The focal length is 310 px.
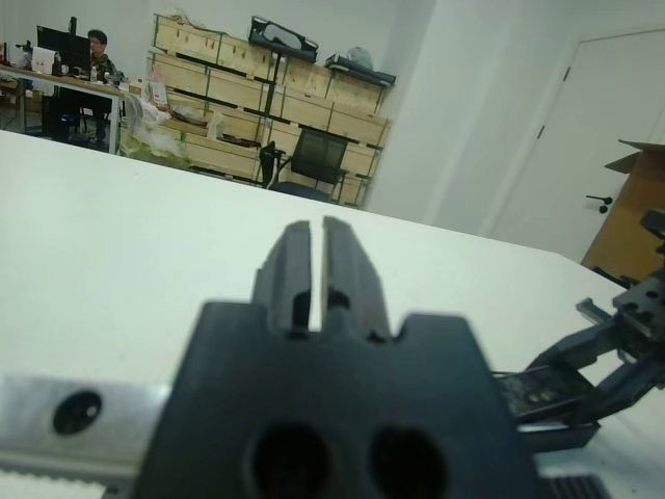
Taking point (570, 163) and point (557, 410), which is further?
point (570, 163)

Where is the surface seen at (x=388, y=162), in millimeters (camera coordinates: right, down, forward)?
(618, -739, 2565)

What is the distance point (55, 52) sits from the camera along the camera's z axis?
235.4 centimetres

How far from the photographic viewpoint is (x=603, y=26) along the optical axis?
210.0 cm

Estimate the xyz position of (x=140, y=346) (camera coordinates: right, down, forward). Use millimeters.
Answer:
(-108, 59, 190)

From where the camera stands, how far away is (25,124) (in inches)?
114.38

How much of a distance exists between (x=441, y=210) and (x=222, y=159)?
1.91 metres

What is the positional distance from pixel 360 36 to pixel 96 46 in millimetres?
2438

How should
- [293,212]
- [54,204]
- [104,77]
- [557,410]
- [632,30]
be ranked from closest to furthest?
[557,410]
[54,204]
[293,212]
[632,30]
[104,77]

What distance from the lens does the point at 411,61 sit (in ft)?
7.81

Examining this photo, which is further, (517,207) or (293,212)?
(517,207)

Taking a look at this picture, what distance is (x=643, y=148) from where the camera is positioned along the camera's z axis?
1500 mm

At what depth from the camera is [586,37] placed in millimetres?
2215

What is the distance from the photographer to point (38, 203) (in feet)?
1.11

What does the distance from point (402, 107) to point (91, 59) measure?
269.5 cm

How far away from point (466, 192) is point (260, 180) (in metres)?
1.79

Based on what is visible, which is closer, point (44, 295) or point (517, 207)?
point (44, 295)

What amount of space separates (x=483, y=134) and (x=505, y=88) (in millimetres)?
367

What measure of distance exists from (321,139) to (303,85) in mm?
545

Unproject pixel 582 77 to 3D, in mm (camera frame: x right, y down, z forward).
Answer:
(1985, -1285, 2211)

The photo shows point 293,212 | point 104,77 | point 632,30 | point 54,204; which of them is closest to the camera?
point 54,204

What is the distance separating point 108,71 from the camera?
8.977 ft

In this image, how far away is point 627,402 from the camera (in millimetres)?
180
